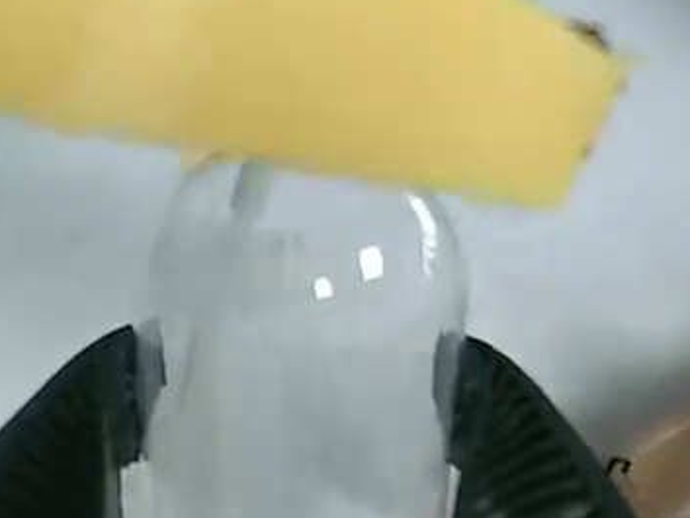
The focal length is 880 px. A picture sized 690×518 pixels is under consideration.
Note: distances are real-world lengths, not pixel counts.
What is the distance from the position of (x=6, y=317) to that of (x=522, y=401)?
0.212 m

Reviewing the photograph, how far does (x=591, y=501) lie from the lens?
0.317ft

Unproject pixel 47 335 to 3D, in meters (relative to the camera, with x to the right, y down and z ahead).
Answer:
(-0.095, 0.024, 0.280)

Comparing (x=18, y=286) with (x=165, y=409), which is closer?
(x=165, y=409)

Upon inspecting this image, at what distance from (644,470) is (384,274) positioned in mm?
118

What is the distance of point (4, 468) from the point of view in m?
0.099

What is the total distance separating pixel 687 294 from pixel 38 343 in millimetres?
223

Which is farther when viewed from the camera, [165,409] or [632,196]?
[632,196]

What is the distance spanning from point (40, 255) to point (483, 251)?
0.160 meters

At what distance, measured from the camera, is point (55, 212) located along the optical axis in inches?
12.75

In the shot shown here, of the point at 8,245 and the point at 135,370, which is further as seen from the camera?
the point at 8,245

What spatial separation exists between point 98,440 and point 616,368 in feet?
0.720

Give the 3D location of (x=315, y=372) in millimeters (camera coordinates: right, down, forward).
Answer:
(-4, 15, 121)

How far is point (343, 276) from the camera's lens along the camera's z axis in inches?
4.53

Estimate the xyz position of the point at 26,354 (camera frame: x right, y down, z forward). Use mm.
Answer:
(-99, 30, 273)

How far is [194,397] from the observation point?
12.4 centimetres

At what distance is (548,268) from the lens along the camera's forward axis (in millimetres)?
324

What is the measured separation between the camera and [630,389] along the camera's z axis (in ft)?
0.936

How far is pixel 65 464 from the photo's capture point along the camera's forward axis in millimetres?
102

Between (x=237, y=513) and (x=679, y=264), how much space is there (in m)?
0.244

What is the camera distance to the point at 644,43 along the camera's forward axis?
446 mm
